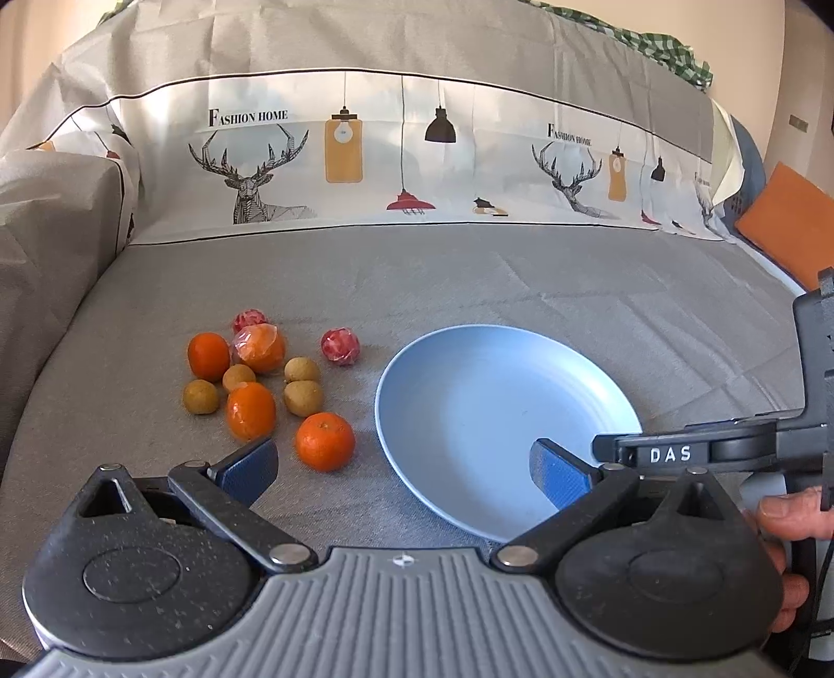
Does the fruit at column 326, row 441 have a width larger than 50 millimeters?
No.

Next, the distance between the plate at column 464, row 403 and the fruit at column 326, row 441. Reply in plain English.
Best guess: 116 millimeters.

